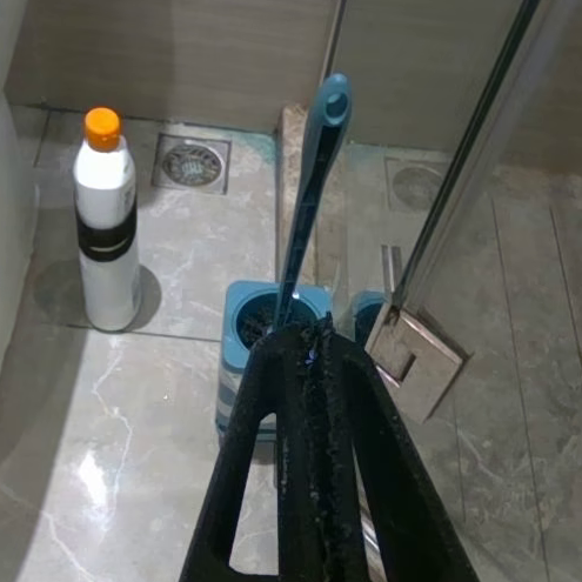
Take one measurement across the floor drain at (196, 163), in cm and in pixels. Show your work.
Physical span ≈ 8.4 cm
Endpoints: (156, 159), (225, 167)
Span in the image = √((225 − 156)² + (167 − 159)²) = 69 px
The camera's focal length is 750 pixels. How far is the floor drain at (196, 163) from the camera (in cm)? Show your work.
Distance = focal length × physical span / span in the image = 750 × 8.4 / 69 = 91.3 cm
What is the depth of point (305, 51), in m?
0.844
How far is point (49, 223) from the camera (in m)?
0.847
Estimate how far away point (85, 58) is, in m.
0.874
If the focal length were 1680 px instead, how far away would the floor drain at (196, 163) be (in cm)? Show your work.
Distance = focal length × physical span / span in the image = 1680 × 8.4 / 69 = 204.5 cm
